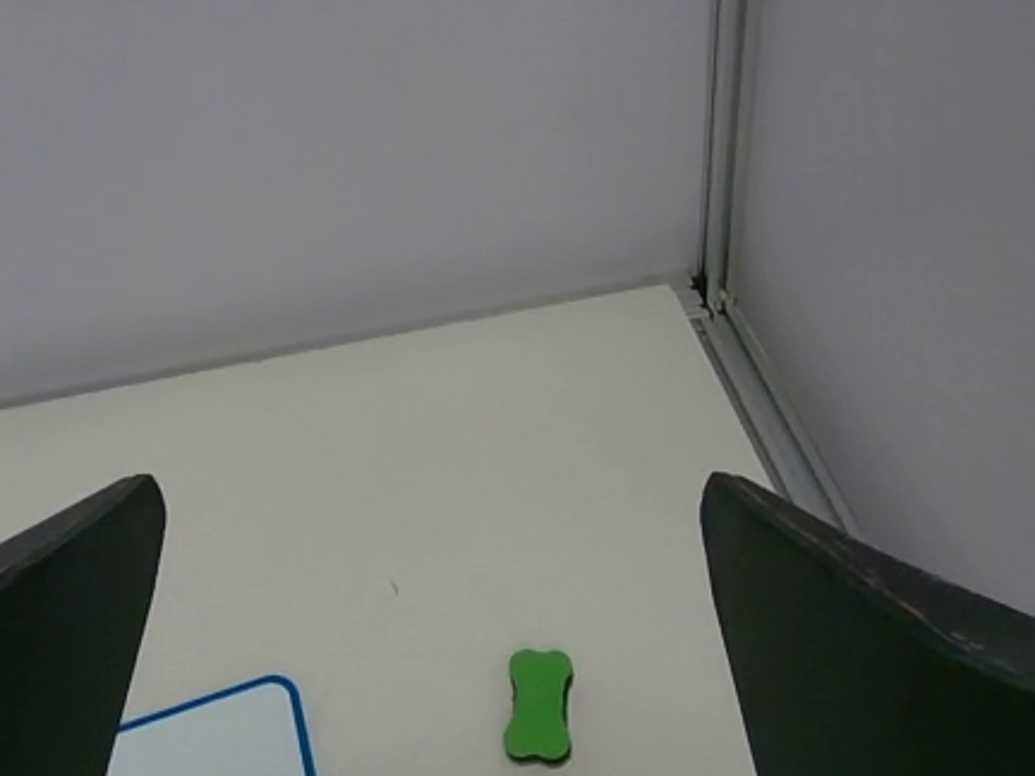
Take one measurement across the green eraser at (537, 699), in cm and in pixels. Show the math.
True span ≈ 6.8 cm
Opposite edges: (536, 760), (539, 652)
Span in the image = sqrt((539 - 536)^2 + (760 - 652)^2) = 108 px
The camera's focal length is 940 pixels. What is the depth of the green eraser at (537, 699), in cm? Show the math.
Distance from the camera = focal length * true span / span in the image = 940 * 6.8 / 108 = 59.2 cm
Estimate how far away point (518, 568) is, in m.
0.678
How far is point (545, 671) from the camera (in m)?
0.597
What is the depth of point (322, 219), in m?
0.820
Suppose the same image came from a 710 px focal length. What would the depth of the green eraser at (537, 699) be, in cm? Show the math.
Distance from the camera = focal length * true span / span in the image = 710 * 6.8 / 108 = 44.7 cm
